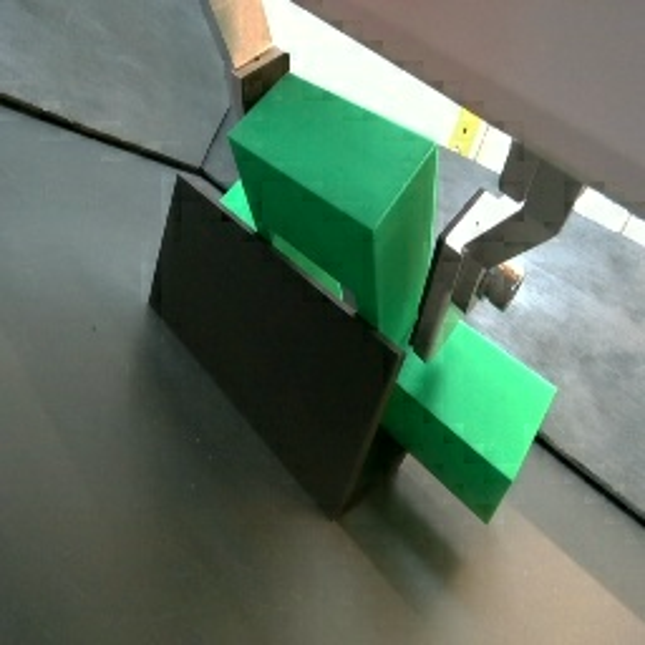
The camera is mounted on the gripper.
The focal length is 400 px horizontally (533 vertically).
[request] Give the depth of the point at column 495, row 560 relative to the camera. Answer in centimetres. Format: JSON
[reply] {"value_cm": 15.6}
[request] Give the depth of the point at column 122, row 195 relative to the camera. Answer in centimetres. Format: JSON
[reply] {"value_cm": 30.0}
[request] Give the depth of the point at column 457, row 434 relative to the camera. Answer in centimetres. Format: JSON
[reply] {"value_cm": 13.2}
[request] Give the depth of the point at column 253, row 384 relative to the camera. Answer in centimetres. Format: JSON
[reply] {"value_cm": 15.1}
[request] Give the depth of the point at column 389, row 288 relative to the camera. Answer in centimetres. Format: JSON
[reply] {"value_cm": 12.1}
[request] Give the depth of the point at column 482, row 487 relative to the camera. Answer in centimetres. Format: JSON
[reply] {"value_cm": 13.5}
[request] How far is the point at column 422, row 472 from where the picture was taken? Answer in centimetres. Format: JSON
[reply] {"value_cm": 18.4}
